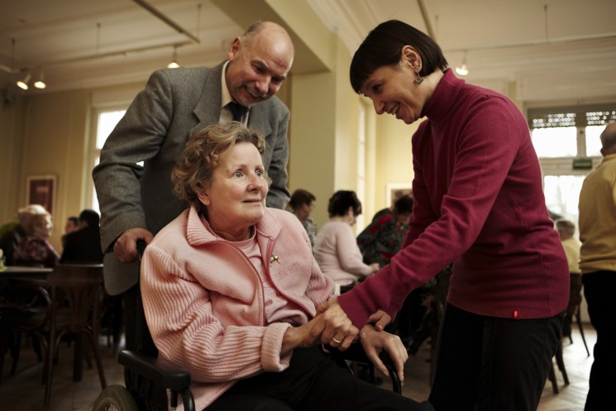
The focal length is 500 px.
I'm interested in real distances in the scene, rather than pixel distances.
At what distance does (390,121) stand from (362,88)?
7.27 meters

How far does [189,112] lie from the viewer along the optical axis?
67.4 inches

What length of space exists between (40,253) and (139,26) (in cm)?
365

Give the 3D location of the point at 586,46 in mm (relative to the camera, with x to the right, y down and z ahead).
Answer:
(4059, -2313, 7320)

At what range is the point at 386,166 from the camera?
841cm

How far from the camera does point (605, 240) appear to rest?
2.38m

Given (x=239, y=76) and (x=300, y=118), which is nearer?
(x=239, y=76)

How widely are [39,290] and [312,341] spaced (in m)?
2.96

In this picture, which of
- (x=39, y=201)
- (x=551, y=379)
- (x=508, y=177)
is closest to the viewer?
(x=508, y=177)

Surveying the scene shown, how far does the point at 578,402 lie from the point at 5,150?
381 inches

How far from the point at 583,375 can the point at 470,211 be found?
382cm

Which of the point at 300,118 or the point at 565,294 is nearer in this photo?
the point at 565,294

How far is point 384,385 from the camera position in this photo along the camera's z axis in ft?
12.0

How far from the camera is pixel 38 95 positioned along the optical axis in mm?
9344

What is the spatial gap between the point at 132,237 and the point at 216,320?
37 centimetres

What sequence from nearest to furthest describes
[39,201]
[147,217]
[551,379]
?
[147,217], [551,379], [39,201]

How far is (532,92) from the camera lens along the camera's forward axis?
7805 millimetres

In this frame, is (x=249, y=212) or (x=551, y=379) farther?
(x=551, y=379)

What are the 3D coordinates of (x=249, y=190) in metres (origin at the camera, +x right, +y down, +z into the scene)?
(-0.17, -0.04, 1.42)

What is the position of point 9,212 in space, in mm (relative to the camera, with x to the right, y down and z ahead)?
(-5592, 139, 9414)

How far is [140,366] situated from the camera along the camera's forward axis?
1.11m

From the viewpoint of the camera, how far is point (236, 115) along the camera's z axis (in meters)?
1.83

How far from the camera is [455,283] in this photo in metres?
1.49
